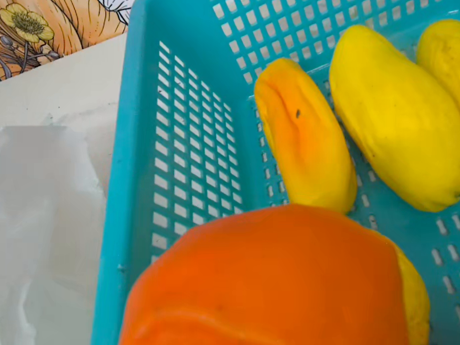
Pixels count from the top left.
<question>To move the long yellow fruits toward the frame edge it is already nearest, should the wrist yaw left or right?</question>
<answer>Left</answer>
<question>From which side should air be blown at the long yellow fruits to move it away from the photo's middle, right or left?</question>
<answer>Left</answer>
